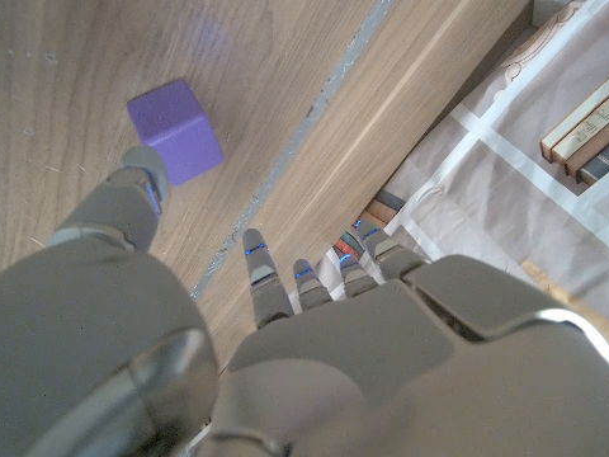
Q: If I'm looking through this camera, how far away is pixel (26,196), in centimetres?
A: 19.6 centimeters.
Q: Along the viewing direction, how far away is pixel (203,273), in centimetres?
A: 38.4 centimeters.
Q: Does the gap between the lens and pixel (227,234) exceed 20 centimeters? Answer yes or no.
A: Yes.
